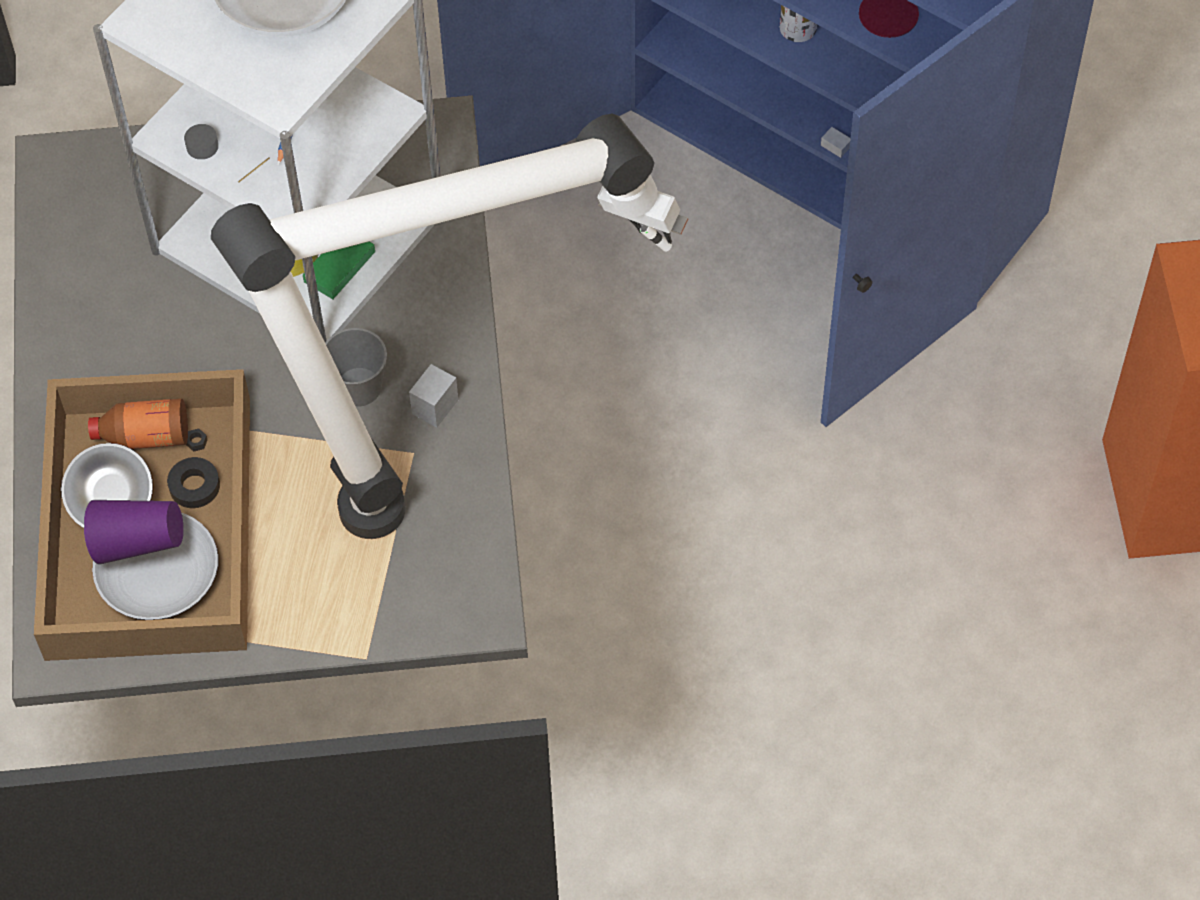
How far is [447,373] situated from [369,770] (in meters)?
0.740

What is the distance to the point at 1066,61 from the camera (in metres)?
4.576

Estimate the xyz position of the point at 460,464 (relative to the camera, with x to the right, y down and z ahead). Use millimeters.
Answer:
(-186, 19, 3754)

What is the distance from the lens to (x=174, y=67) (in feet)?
11.413

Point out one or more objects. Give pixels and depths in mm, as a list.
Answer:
- bottle (142, 424): 3708 mm

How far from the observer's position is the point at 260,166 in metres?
3.695

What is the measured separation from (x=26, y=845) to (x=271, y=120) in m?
0.917

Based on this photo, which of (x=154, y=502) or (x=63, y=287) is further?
(x=63, y=287)

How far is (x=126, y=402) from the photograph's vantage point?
12.398 ft

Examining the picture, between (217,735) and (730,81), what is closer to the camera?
(217,735)

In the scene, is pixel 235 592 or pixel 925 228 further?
pixel 925 228

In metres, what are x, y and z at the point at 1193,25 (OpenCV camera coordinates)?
(1.105, -0.790, 5.237)

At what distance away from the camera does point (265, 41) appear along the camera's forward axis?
349.8 cm

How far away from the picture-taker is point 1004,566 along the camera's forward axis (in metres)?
4.664

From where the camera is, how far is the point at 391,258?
12.816ft

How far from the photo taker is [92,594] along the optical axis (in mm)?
3658

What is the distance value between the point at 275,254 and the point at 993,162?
1.766m

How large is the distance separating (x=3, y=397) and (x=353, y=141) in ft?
4.525
